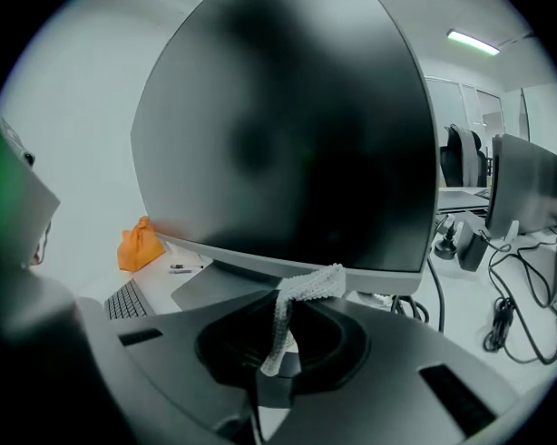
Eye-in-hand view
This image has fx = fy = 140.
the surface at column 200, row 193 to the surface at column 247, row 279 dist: 20 centimeters
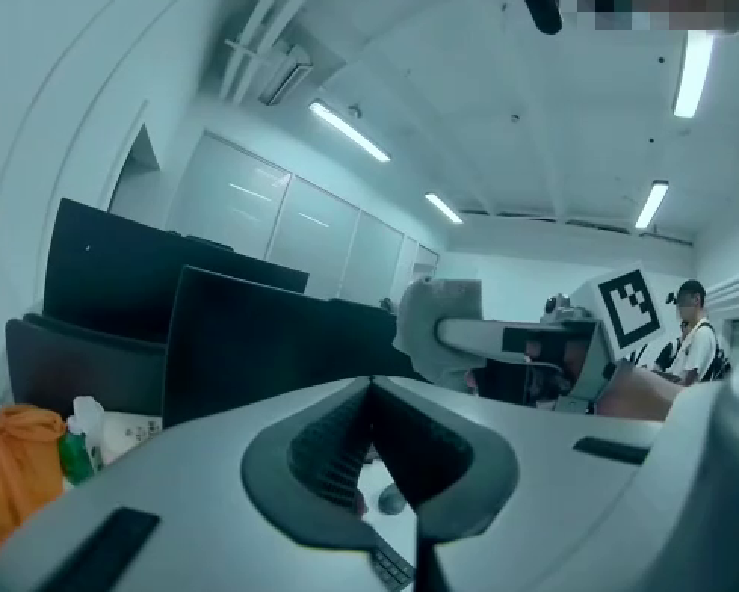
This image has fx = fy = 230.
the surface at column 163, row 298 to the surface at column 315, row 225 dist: 275 centimeters
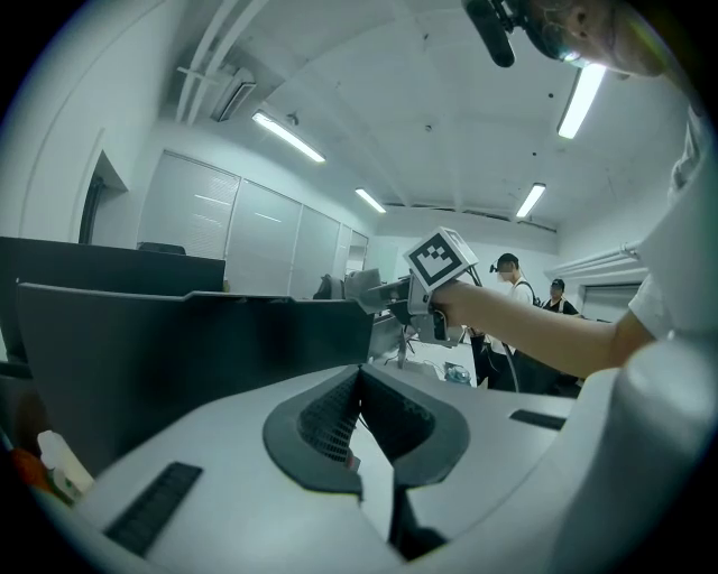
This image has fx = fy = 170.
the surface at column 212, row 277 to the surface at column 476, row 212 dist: 544 centimeters
